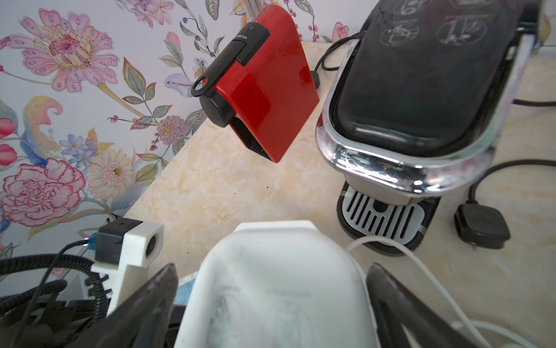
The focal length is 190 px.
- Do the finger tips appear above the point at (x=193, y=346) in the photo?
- Yes.
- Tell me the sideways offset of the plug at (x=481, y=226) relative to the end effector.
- 24.1 cm to the right to line up with the plug at (x=481, y=226).
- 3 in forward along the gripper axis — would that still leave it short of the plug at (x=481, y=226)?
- yes
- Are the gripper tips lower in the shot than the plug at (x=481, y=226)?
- Yes.
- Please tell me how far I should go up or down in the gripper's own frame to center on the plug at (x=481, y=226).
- The up/down offset of the plug at (x=481, y=226) from the tool axis, in the gripper's own frame, is 6.9 cm down.
